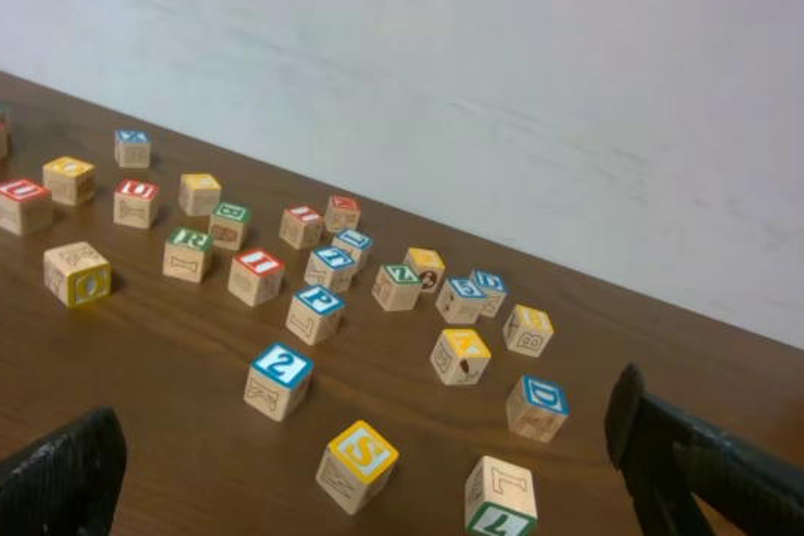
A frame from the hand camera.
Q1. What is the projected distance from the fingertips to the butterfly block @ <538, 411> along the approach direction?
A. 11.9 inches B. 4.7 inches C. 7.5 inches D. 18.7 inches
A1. C

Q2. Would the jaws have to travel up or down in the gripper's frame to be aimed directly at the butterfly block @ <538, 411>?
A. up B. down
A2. B

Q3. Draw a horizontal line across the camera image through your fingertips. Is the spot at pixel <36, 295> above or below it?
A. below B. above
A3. B

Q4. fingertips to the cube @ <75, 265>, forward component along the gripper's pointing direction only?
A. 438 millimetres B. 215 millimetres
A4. B

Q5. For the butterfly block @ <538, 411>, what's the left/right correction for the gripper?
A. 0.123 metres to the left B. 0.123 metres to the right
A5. B

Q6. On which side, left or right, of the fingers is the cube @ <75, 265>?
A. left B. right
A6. A

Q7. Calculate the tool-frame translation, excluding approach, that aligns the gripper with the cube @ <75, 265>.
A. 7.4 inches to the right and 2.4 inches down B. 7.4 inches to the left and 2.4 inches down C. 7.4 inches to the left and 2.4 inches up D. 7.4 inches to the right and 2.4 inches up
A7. B

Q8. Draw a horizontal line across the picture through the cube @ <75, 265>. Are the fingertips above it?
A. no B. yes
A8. A

